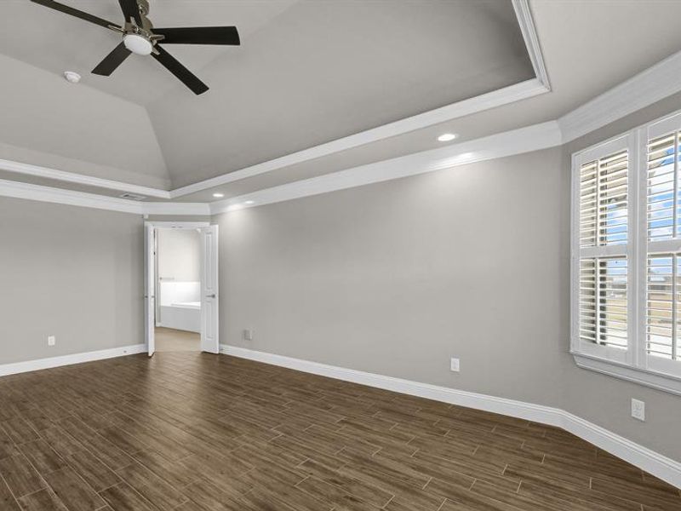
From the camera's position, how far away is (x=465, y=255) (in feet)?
12.3

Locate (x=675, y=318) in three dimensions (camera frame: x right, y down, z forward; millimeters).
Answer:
(2040, 392, 2432)

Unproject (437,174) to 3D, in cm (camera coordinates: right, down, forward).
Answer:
(99, -86, 391)

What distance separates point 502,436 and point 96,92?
5243 millimetres

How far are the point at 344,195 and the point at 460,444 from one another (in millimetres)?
2957

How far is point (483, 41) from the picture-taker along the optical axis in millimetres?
2689

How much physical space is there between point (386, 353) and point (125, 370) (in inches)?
141

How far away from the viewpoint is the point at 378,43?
2881 mm

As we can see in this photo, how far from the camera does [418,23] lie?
2698 millimetres

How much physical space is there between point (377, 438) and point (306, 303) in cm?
226

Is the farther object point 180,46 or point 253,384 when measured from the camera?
point 253,384

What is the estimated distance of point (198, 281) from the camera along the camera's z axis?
31.4ft

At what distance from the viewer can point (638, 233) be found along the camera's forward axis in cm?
266

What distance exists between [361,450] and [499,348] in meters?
1.65

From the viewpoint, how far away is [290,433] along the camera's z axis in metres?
3.00

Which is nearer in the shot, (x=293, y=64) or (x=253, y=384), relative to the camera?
(x=293, y=64)

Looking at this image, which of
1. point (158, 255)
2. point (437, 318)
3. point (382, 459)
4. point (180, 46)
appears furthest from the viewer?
point (158, 255)

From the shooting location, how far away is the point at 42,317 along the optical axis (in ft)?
15.4

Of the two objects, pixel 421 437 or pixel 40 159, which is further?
pixel 40 159

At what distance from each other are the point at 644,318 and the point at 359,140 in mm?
2619

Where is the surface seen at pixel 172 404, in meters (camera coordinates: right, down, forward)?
(-1.76, 1.55, 3.54)

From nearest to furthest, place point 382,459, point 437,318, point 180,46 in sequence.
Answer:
1. point 382,459
2. point 180,46
3. point 437,318

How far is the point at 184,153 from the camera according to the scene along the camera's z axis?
476 cm
